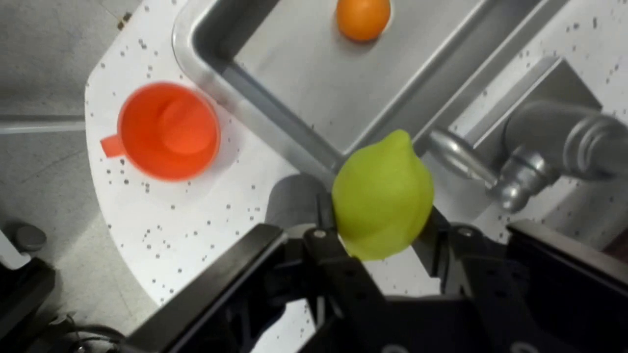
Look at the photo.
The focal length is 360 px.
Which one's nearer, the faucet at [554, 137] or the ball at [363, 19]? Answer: Between the faucet at [554, 137] and the ball at [363, 19], the one that comes first in depth is the faucet.
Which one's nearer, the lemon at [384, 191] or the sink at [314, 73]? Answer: Between the lemon at [384, 191] and the sink at [314, 73], the one that comes first in depth is the lemon.
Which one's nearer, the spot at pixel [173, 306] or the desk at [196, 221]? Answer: Between the spot at pixel [173, 306] and the desk at [196, 221], the one that comes first in depth is the spot at pixel [173, 306].
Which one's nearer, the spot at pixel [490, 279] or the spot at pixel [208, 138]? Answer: Between the spot at pixel [490, 279] and the spot at pixel [208, 138], the one that comes first in depth is the spot at pixel [490, 279].
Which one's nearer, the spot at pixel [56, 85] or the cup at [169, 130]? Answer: Between the spot at pixel [56, 85] and the cup at [169, 130], the one that comes first in depth is the cup at [169, 130].
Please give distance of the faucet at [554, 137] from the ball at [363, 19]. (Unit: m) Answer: The real-world distance between the faucet at [554, 137] and the ball at [363, 19] is approximately 0.144 metres.
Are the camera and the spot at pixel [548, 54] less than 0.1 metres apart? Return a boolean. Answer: False
